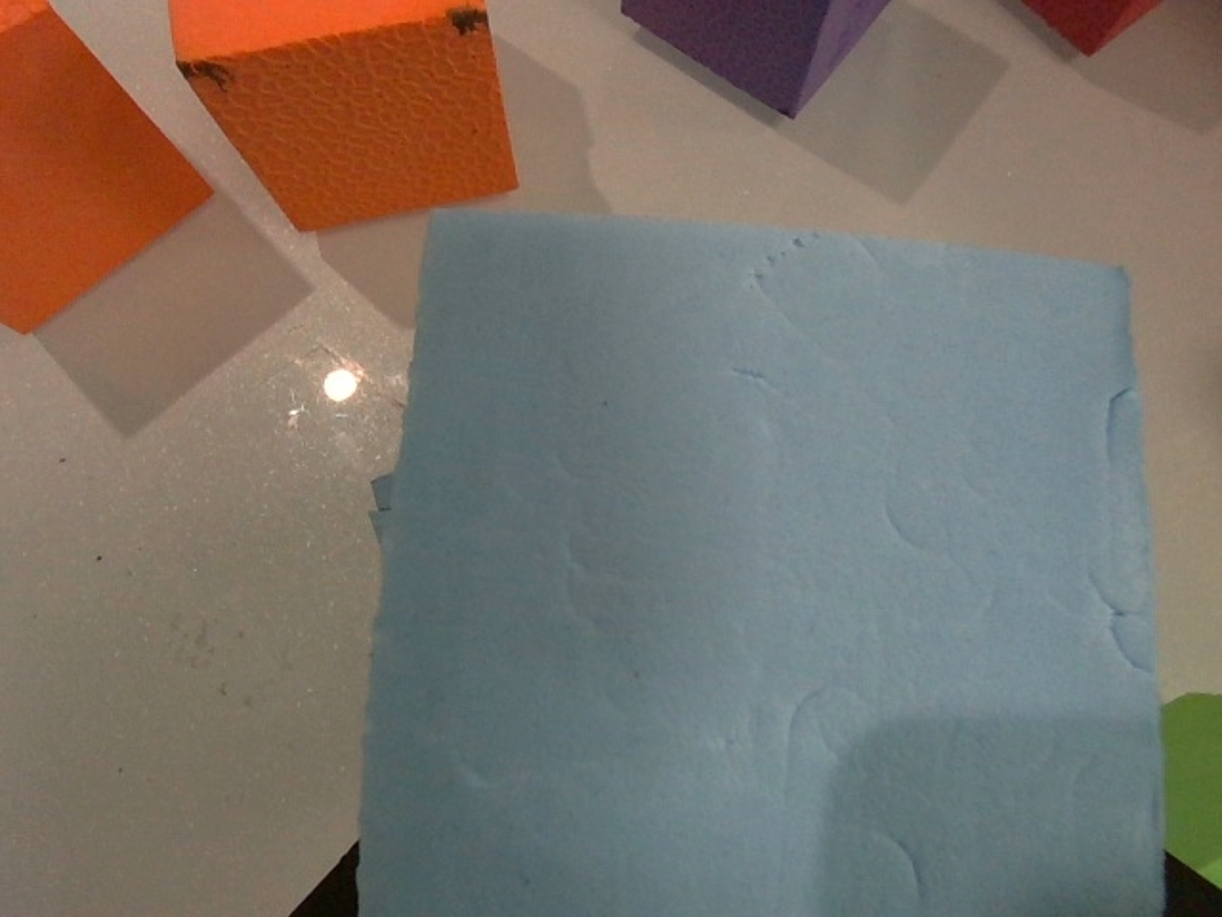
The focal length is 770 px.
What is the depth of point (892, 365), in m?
0.06
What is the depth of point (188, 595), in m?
0.18
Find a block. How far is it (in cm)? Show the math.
Position in the image: (363, 109)
Edge pixels: (212, 114), (503, 114)
Size in pixels = 503 - 212 = 291 px
True size ≈ 5.9 cm
Depth = focal length · true size / size in pixels = 770 · 5.9 / 291 = 15.6 cm
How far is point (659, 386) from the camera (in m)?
0.06
